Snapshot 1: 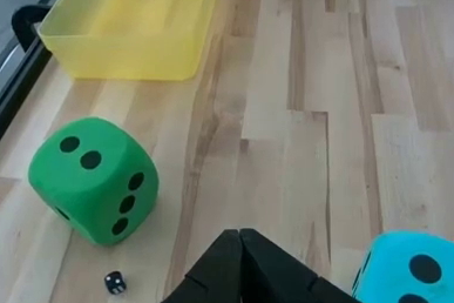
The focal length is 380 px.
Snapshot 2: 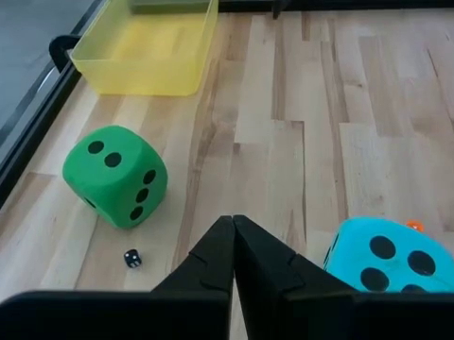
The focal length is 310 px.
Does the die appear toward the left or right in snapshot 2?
right

